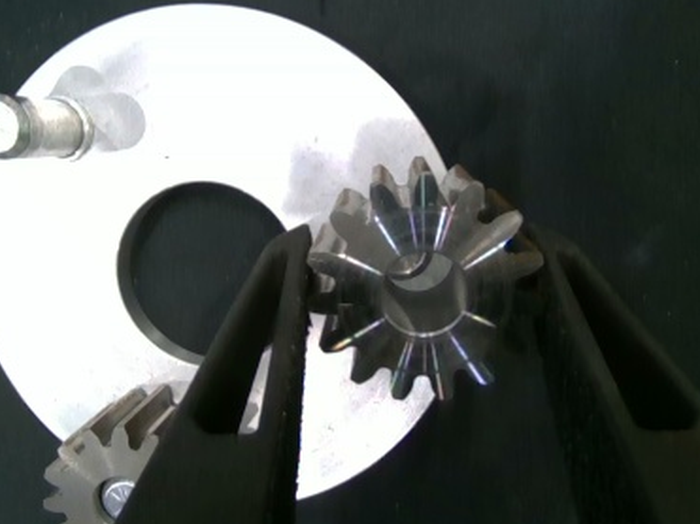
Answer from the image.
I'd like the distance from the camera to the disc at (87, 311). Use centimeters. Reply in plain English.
Relative to the camera, the disc at (87, 311) sits at a depth of 16.9 cm.
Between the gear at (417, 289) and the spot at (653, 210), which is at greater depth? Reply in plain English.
Out of the gear at (417, 289) and the spot at (653, 210), the one further from the camera is the spot at (653, 210).
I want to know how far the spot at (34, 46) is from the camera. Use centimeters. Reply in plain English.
The depth of the spot at (34, 46) is 16.4 cm.
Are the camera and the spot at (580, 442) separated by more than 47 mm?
Yes.
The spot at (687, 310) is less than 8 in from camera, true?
Yes.
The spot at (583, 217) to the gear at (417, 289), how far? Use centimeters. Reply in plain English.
Straight-line distance, the spot at (583, 217) to the gear at (417, 289): 7.2 cm.
